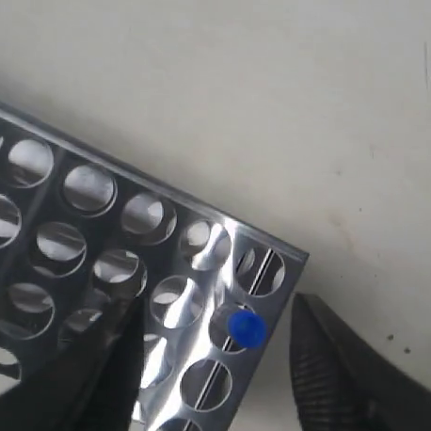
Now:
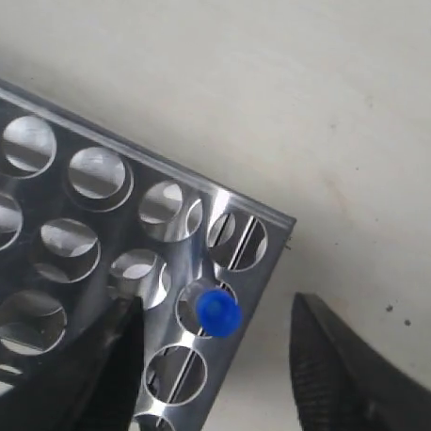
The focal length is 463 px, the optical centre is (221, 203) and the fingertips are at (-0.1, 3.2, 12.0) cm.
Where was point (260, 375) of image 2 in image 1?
[273, 397]
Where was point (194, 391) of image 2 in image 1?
[220, 400]
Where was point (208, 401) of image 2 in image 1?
[232, 408]
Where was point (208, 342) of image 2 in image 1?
[232, 356]
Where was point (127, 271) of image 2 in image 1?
[158, 297]
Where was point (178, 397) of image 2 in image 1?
[205, 404]
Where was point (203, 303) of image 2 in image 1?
[234, 321]
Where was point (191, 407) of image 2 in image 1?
[217, 414]
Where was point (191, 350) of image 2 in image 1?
[216, 363]
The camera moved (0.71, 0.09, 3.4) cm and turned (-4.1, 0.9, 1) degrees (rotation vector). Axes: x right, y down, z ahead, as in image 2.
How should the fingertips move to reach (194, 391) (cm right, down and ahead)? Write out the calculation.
Match in image 1: (220, 400)
Lens distortion: small
With the camera's turn undone = (220, 400) rotated by (4.1, -0.9, -1) degrees = (216, 362)
Shift in y = 362 - 391 = -29 px
Pixels from centre = 362 - 203 = 159 px
Depth = (focal length · move down - pixels from centre · move ahead) / shift = (463 · 0.09 - 159 · 3.4) / (-29) = (41.67 - 540.6) / (-29) = -498.93 / (-29) = 17.2 cm
Right of the camera = (x - centre x) · depth / focal length = (194 - 221) · 17.2 / 463 = -1.0 cm
Down from the camera = (y - centre y) · depth / focal length = (391 - 203) · 17.2 / 463 = 7.0 cm
Offset = (right, down, depth) - fingertips = (-1.0, 7.0, 17.2) - (-0.1, 3.2, 12.0) = (-0.9, 3.8, 5.2) cm
Between the fingers? no
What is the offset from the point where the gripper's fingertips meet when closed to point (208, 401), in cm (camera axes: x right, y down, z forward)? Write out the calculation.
Match in image 1: (232, 408)
Lens distortion: small
With the camera's turn undone = (232, 408) rotated by (4.1, -0.9, -1) degrees = (228, 369)
Shift in y = 369 - 401 = -32 px
Pixels from centre = 369 - 203 = 166 px
Depth = (focal length · move down - pixels from centre · move ahead) / shift = (463 · 0.09 - 166 · 3.4) / (-32) = (41.67 - 564.4) / (-32) = -522.73 / (-32) = 16.3 cm
Right of the camera = (x - centre x) · depth / focal length = (208 - 221) · 16.3 / 463 = -0.5 cm
Down from the camera = (y - centre y) · depth / focal length = (401 - 203) · 16.3 / 463 = 7.0 cm
Offset = (right, down, depth) - fingertips = (-0.5, 7.0, 16.3) - (-0.1, 3.2, 12.0) = (-0.4, 3.8, 4.3) cm
Between the fingers? no
